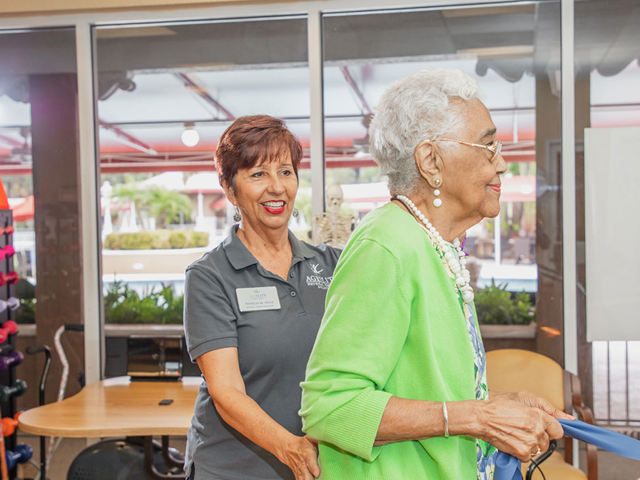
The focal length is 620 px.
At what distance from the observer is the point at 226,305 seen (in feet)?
5.53

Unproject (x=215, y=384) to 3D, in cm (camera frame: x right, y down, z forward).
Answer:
(-27, 37, 160)

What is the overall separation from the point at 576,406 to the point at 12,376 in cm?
308

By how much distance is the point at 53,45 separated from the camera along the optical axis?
12.9 ft

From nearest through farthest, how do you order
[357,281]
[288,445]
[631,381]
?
[357,281] < [288,445] < [631,381]

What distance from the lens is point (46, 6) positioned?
3.78 metres

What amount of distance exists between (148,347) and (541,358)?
2.13 meters

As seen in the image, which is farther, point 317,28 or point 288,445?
point 317,28

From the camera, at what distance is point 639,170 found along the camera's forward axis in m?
3.37

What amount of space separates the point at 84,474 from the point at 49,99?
7.47 feet

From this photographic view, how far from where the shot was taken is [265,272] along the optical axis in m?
1.78

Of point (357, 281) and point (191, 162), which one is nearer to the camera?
point (357, 281)

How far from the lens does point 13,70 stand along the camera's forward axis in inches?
158

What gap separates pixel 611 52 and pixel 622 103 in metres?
0.31

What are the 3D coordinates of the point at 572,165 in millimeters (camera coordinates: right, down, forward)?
(1434, -425, 3445)

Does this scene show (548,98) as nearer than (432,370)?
No

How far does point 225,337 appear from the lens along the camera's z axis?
1629 millimetres

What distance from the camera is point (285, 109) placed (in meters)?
3.76

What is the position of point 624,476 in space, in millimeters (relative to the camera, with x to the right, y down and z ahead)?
(1762, 1370, 3499)

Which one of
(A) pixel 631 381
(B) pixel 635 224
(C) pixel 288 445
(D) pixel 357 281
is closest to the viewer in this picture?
(D) pixel 357 281

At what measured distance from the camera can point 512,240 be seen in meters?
3.62

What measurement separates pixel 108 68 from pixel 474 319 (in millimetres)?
3328

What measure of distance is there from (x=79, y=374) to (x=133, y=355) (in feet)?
1.81
